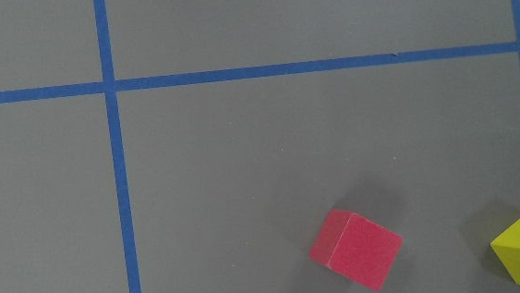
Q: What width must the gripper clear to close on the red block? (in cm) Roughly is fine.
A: 6
